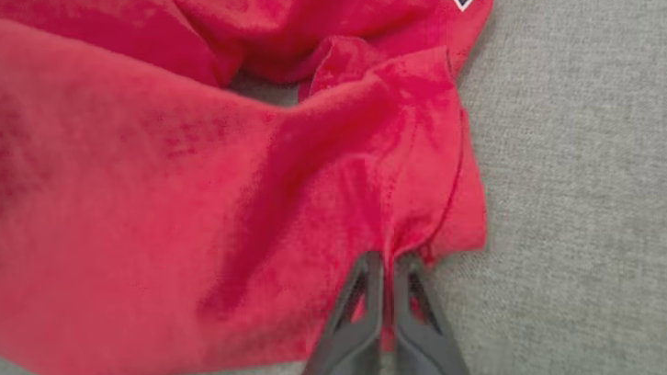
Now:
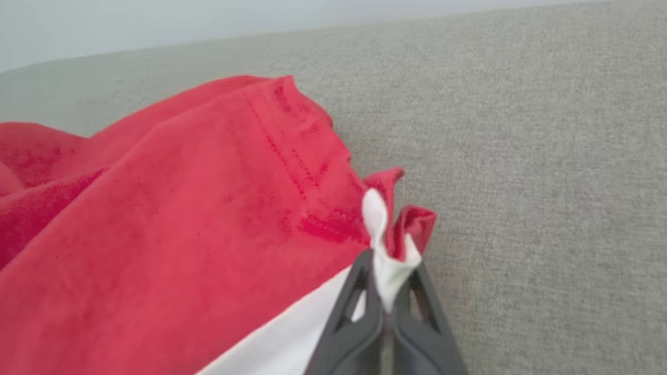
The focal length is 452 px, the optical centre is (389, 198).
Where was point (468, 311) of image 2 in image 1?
out of view
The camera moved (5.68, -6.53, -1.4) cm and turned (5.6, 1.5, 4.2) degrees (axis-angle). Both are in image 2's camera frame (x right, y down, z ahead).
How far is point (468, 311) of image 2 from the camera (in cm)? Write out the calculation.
Same point in image 1: out of view, so can't triangulate
Estimated depth: about 14.7 cm
